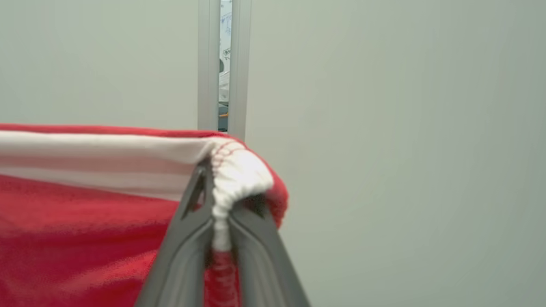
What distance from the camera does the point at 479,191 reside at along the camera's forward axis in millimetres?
641

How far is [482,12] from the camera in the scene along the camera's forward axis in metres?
0.603

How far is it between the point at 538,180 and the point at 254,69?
513 millimetres

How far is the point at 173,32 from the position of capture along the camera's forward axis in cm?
57.0

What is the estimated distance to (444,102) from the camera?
622 mm

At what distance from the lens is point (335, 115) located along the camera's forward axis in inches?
24.19

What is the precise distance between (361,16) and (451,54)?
0.161 meters

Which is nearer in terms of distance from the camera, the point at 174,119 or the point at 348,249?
the point at 174,119

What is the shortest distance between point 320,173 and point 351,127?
0.096 meters

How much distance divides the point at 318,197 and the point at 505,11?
16.93 inches

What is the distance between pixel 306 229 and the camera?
2.096 ft

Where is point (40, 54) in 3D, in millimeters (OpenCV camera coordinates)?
(-426, -183, 549)

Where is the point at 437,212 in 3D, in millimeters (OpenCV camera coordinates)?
(279, 101, 643)

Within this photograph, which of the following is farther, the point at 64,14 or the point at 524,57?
the point at 524,57

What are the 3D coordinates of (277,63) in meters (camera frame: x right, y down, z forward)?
(0.007, -0.158, 0.598)

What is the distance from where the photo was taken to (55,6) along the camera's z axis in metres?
0.540

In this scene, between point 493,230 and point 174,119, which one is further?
point 493,230

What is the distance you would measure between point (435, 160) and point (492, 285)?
24.8 centimetres

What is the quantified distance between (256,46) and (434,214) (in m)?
0.425

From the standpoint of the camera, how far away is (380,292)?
0.662 meters

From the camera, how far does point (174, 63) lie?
1.896ft
